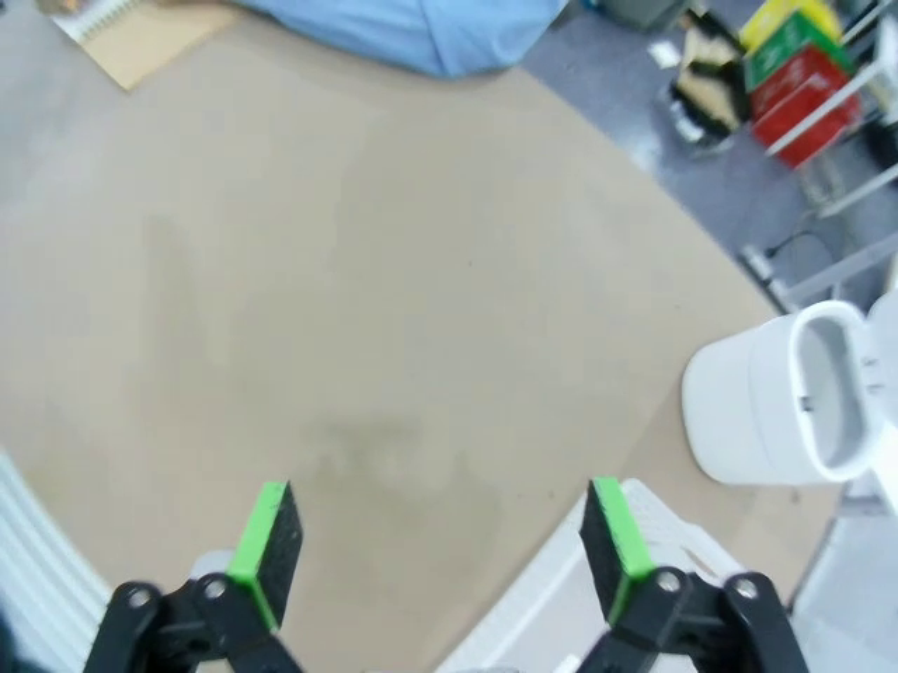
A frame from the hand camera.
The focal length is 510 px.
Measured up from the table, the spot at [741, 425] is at 3.1 in.
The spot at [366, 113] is 0.0 in above the table.
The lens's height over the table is 14.7 in.
